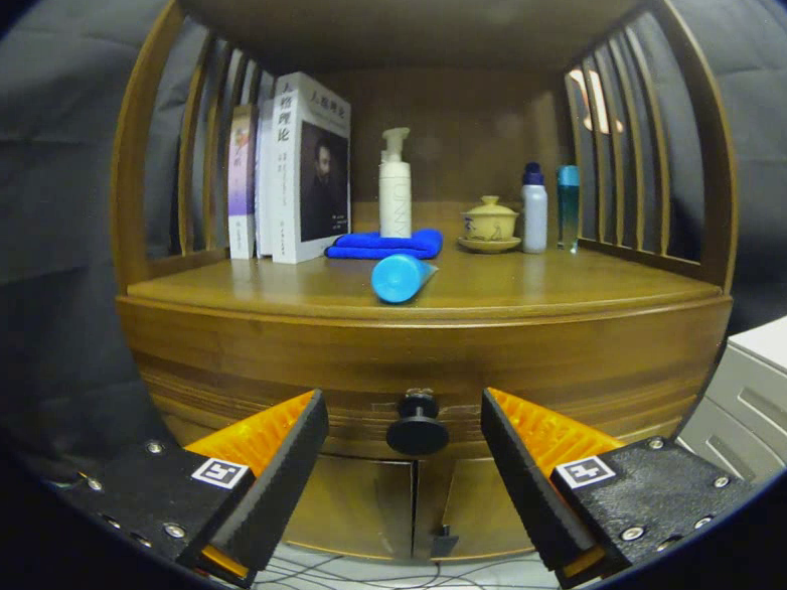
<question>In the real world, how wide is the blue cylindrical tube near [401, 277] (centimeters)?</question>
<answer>3.3 cm.</answer>
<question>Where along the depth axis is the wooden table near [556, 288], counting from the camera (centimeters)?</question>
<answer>24.1 cm.</answer>
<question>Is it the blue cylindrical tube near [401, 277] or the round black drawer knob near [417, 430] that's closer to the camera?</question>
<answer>The round black drawer knob.</answer>
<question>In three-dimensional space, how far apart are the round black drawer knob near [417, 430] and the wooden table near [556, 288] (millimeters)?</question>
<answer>162 mm.</answer>
